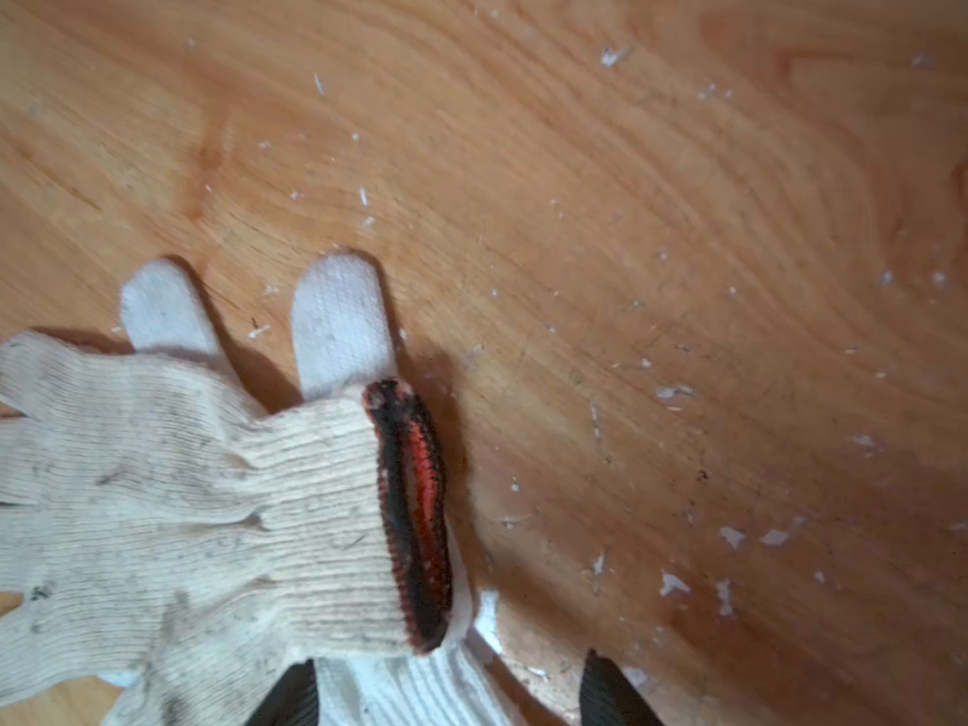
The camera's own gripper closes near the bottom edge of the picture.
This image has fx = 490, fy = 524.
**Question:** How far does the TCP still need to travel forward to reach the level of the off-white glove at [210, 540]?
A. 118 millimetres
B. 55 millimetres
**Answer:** B

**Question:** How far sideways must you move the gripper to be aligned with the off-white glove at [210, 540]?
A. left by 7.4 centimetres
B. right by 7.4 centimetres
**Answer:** A

